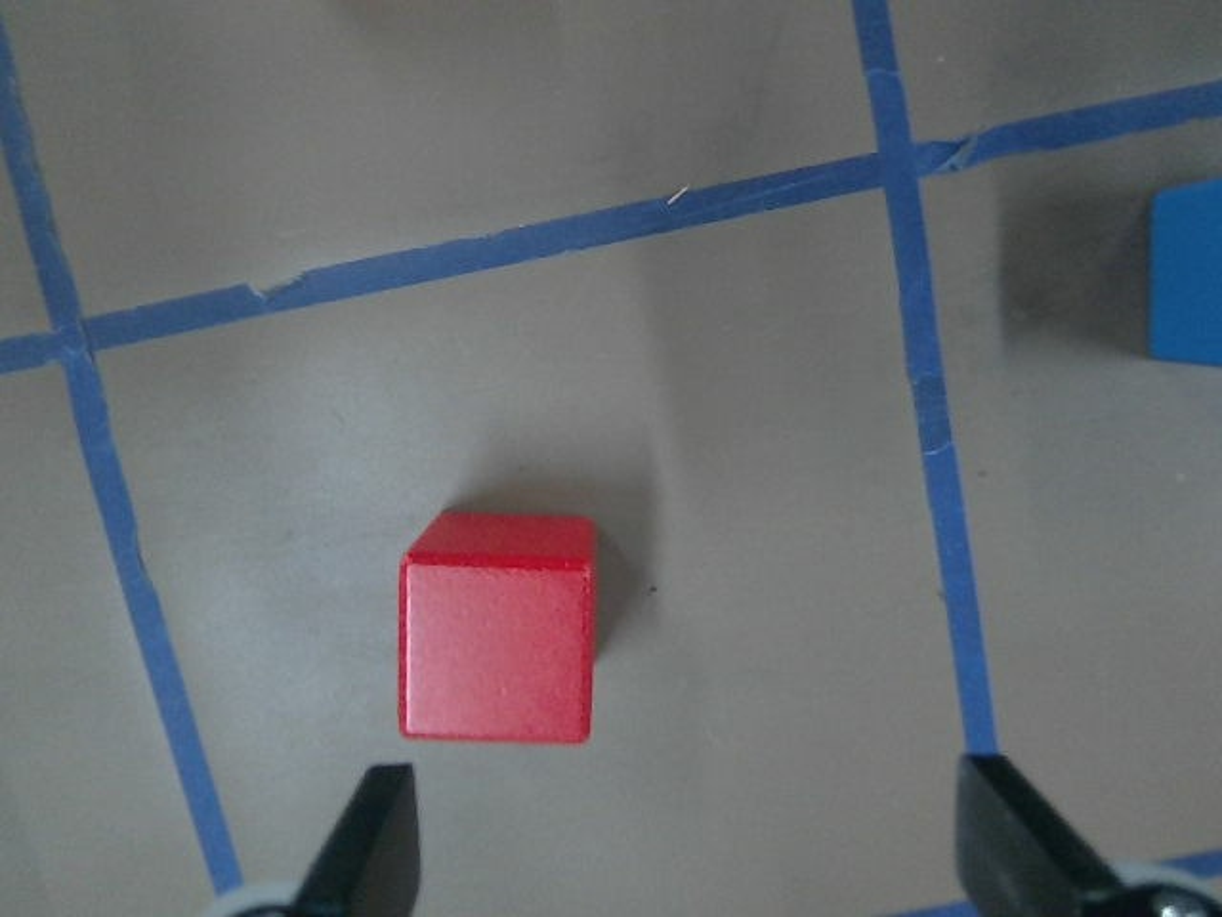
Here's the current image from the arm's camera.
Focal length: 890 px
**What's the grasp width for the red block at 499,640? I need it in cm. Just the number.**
5

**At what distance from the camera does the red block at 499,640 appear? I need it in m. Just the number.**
0.23

